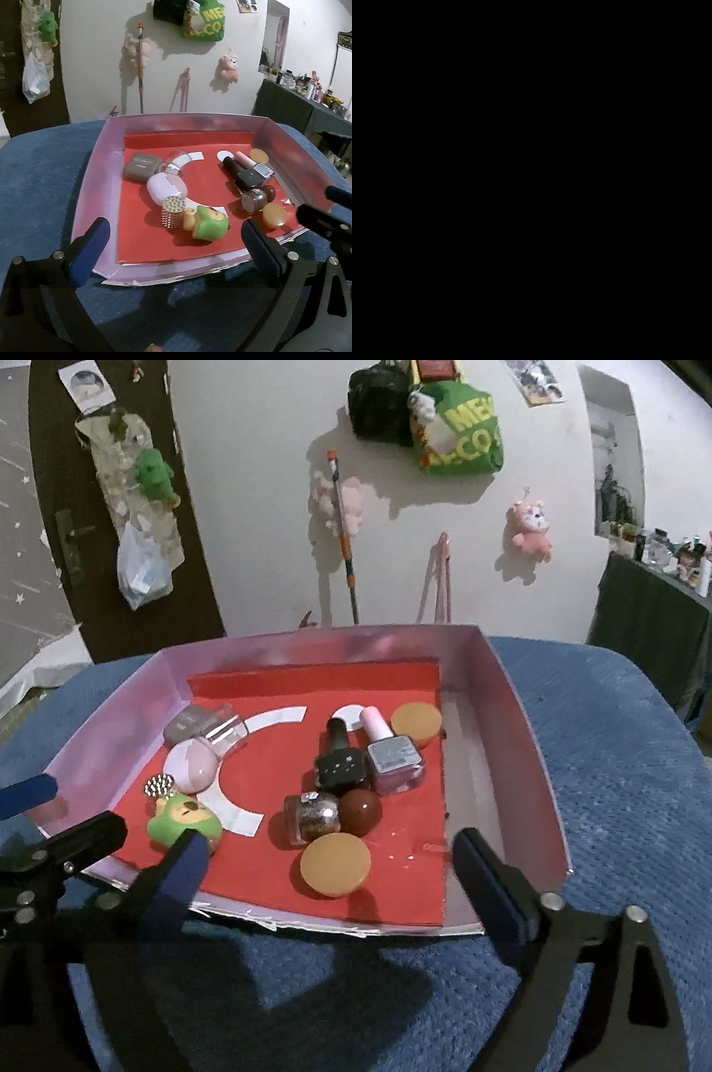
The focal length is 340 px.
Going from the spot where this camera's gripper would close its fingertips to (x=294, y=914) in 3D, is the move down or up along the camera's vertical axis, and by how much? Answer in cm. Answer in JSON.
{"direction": "down", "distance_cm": 6.0}

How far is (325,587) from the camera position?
1401mm

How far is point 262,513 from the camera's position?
3.967 feet

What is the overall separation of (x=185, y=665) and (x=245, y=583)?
129.7 centimetres

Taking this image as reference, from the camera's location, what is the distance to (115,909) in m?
0.054

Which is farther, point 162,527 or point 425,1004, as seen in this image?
point 162,527

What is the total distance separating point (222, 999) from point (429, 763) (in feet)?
0.657

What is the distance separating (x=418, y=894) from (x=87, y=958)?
0.510 feet

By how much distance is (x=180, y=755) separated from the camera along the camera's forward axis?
23.2cm

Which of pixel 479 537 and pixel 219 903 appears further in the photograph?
pixel 479 537

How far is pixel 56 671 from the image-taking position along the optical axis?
592mm

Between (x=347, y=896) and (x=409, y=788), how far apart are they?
8.4cm

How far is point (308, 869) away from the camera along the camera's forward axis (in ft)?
0.529

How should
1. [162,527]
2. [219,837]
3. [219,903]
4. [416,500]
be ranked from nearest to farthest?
[219,903]
[219,837]
[162,527]
[416,500]

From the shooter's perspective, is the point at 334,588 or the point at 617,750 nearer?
the point at 617,750

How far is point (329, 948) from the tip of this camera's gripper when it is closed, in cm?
7.2

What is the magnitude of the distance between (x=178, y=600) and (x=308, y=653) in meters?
1.201

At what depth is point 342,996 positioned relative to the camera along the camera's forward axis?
119mm

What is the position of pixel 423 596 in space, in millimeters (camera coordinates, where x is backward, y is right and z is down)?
(-1362, 295, -513)

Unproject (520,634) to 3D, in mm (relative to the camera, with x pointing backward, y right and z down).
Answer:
(-1376, 755, -382)

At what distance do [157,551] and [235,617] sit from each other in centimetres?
67.5

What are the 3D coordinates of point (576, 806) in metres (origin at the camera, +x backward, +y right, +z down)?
(-0.189, 0.153, 0.059)

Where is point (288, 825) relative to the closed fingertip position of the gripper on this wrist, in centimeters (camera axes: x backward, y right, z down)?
(-5.8, -3.0, 1.7)

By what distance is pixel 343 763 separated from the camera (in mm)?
216

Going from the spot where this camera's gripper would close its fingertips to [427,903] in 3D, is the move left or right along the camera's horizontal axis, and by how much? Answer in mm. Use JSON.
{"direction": "right", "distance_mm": 48}

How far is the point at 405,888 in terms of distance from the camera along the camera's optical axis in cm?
16.1

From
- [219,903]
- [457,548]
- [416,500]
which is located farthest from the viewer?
[457,548]
